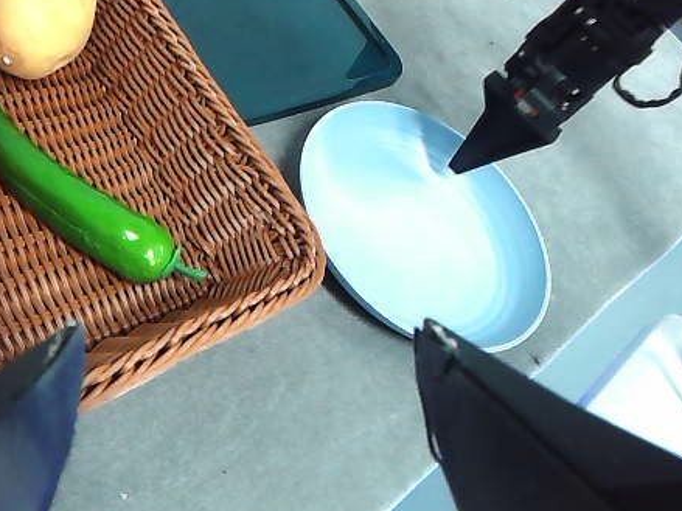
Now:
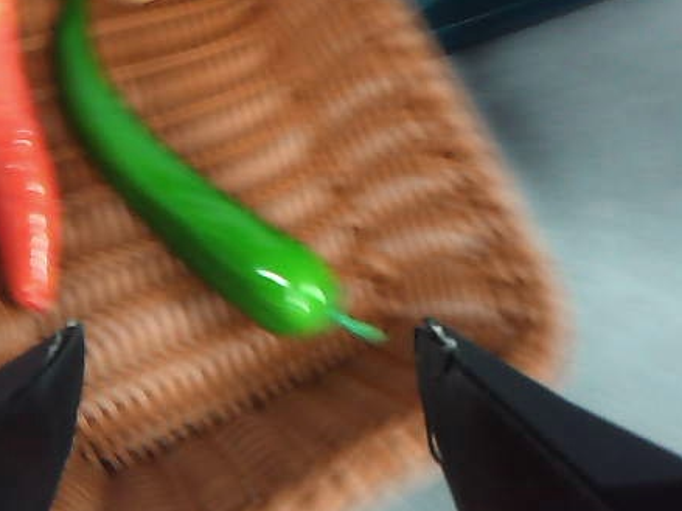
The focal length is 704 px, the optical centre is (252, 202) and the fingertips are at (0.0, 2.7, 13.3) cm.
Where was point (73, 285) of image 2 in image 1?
out of view
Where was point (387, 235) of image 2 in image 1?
[207, 226]
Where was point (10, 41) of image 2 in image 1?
out of view
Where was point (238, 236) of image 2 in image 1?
[107, 211]
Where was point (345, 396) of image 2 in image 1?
[181, 316]
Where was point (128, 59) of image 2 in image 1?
[26, 117]
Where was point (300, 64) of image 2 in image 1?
[146, 119]
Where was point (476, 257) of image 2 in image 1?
[264, 226]
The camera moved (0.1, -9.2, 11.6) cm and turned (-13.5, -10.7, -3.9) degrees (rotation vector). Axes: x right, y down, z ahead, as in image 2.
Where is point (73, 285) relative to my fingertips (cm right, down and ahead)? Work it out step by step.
Match in image 1: out of view, so can't triangulate
Estimated depth: about 24.8 cm
Right of the camera = (x - centre x) * depth / focal length = (73 - 252) * 24.8 / 704 = -6.3 cm
Down from the camera = (y - centre y) * depth / focal length = (285 - 202) * 24.8 / 704 = 2.9 cm
From the fingertips = (right, down, depth) - fingertips = (-6.3, 2.9, 24.8) - (0.0, 2.7, 13.3) = (-6.3, 0.2, 11.5) cm
Would closing now pinch that exact spot? no
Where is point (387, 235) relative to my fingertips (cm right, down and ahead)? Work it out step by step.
Match in image 1: (207, 226)
Lens distortion: small
With the camera's turn undone = (207, 226) rotated by (13.5, 10.7, 3.9) degrees = (344, 59)
Disparity in y = 59 - 235 = -176 px
Pixels from centre = 59 - 202 = -143 px
Depth = (focal length * move down - pixels from centre * move ahead) / disparity = (704 * (-9.2) - (-143) * 11.6) / (-176) = (-6476.8 - (-1658.8)) / (-176) = -4818 / (-176) = 27.4 cm
Right of the camera = (x - centre x) * depth / focal length = (387 - 252) * 27.4 / 704 = 5.3 cm
Down from the camera = (y - centre y) * depth / focal length = (235 - 202) * 27.4 / 704 = 1.3 cm
From the fingertips = (right, down, depth) - fingertips = (5.3, 1.3, 27.4) - (0.0, 2.7, 13.3) = (5.3, -1.4, 14.1) cm
Would closing now pinch that exact spot? no
